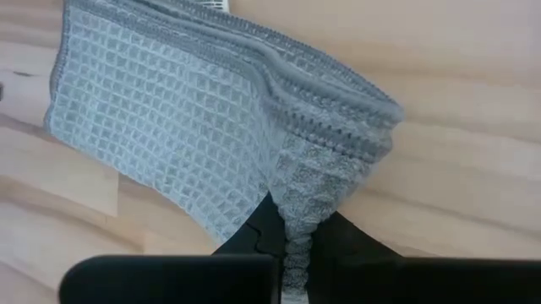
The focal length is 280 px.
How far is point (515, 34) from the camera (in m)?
0.110
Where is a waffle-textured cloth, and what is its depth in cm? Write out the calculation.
Location: (204, 102)
Endpoints: (161, 193), (256, 24)
Size in pixels = sqrt((256 - 161)**2 + (193 - 24)**2) = 194 px
Real size ~ 11.4 cm
Distance from the camera = focal length * real size / size in pixels = 280 * 11.4 / 194 = 16.5 cm
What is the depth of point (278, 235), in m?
0.069
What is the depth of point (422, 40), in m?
0.121
